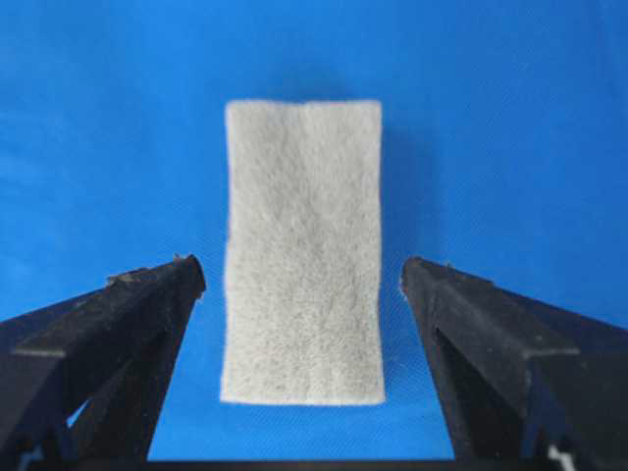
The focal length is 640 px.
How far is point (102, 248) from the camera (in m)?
0.265
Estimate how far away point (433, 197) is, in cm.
26.5
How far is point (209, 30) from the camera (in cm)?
27.5
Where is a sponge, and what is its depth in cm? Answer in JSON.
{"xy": [302, 250], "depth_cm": 23.8}
